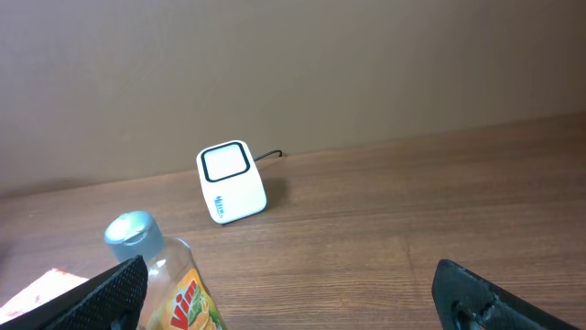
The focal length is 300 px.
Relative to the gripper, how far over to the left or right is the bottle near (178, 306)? 79 mm to the left
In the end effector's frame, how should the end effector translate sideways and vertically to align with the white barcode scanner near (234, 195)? 86 mm to the left and 158 mm down
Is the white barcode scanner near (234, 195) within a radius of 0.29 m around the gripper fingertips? no
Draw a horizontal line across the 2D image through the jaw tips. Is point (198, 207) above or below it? above
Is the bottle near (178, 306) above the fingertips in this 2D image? no
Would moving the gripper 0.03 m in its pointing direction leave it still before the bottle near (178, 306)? yes
